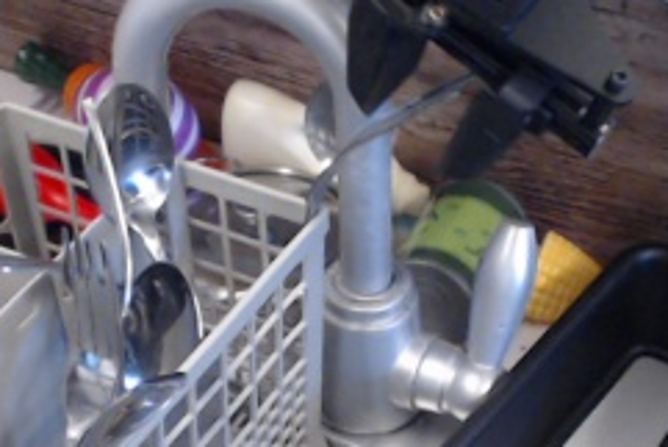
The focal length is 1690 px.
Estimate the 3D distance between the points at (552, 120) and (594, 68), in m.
0.02
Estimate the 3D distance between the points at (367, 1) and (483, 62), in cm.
3.8
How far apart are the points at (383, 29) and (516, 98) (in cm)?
4.5
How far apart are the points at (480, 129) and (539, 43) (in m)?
0.04
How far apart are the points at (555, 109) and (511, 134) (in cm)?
1.5
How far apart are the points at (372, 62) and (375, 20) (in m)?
0.02
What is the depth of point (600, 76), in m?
0.46
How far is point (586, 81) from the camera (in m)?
0.46
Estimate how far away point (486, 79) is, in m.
0.49
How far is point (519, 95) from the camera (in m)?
0.47
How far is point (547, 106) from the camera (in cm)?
48.1
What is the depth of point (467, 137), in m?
0.50
